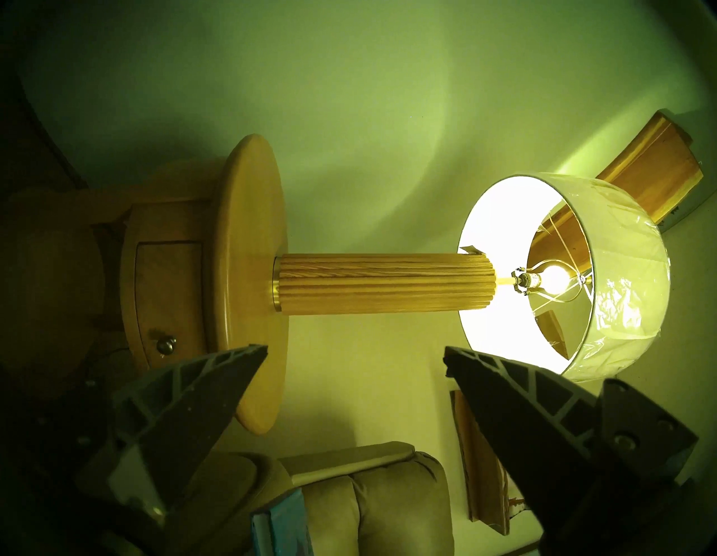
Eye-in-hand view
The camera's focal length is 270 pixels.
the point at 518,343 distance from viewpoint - 71.4 cm
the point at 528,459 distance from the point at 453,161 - 76.8 cm
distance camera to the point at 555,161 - 70.6 cm
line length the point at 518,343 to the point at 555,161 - 52.8 cm
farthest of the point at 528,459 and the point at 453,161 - the point at 453,161
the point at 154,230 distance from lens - 27.0 cm
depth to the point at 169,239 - 26.8 cm
